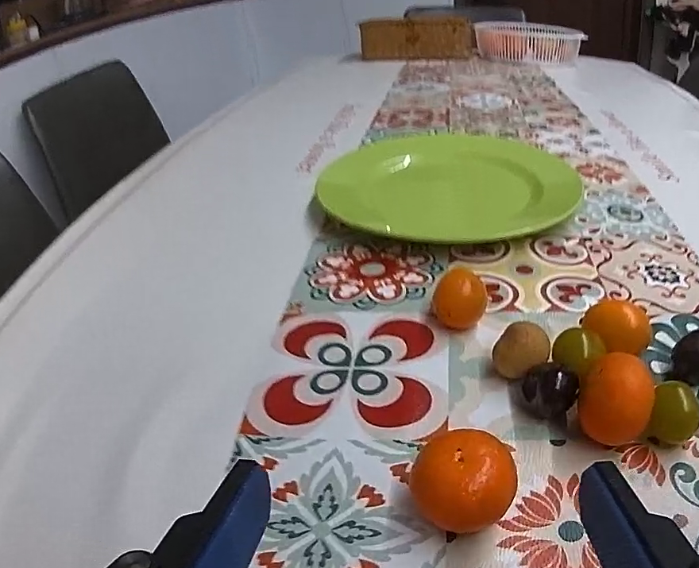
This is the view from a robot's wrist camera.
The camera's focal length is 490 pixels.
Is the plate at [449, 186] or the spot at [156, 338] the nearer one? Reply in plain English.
Of the plate at [449, 186] and the spot at [156, 338], the shallower in depth is the spot at [156, 338].
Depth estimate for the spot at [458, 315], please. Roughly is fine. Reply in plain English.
Looking through the camera, the spot at [458, 315] is about 25 cm away.
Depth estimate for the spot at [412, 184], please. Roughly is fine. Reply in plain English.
The distance between the lens and the spot at [412, 184] is 42 cm.
